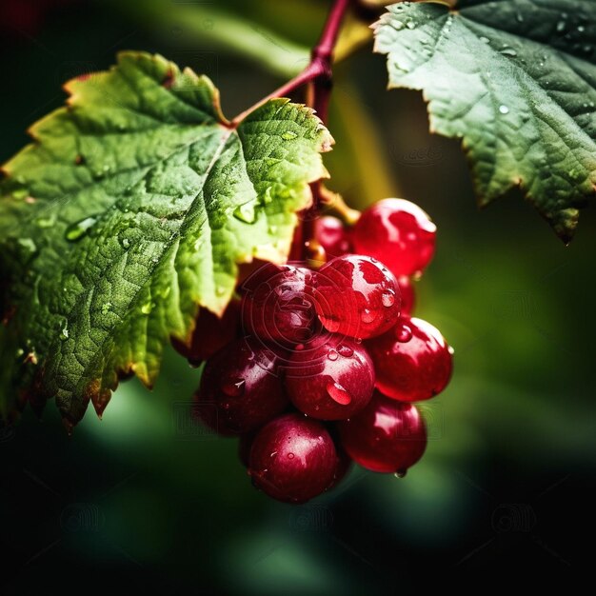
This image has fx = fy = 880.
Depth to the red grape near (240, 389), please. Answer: 165 millimeters
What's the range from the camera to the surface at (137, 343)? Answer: 159 millimeters
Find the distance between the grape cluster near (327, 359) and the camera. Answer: 161 millimeters
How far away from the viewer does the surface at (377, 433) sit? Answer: 170 millimeters
